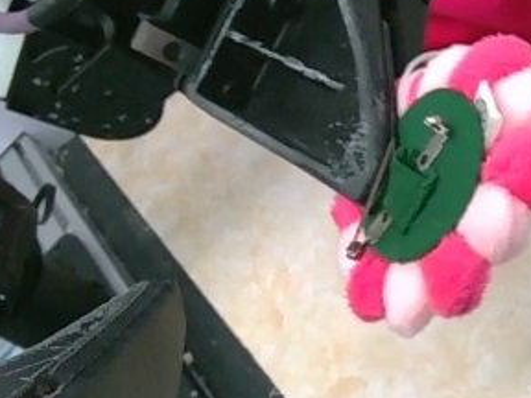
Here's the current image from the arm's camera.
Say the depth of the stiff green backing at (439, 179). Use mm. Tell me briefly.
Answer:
The range from the camera to the stiff green backing at (439, 179) is 175 millimetres.
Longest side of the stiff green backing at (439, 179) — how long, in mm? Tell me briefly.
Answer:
The real-world length of the stiff green backing at (439, 179) comes to approximately 40 millimetres.
